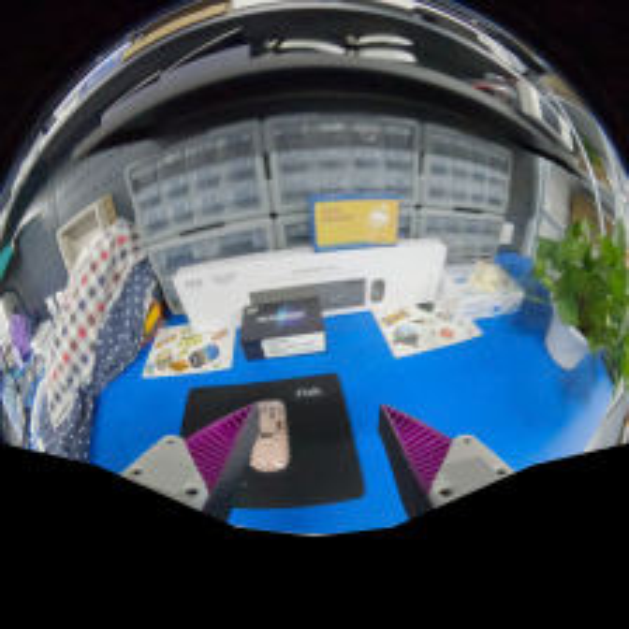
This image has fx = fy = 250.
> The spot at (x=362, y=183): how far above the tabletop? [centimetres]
25.3 cm
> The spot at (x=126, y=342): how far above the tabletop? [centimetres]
5.8 cm
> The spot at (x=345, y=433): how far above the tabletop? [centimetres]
0.0 cm
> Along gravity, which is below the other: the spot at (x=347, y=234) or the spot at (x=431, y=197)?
the spot at (x=347, y=234)
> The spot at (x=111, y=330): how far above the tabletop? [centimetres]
9.7 cm
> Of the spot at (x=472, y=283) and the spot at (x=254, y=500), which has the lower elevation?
the spot at (x=254, y=500)
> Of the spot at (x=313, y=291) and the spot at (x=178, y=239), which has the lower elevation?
the spot at (x=313, y=291)
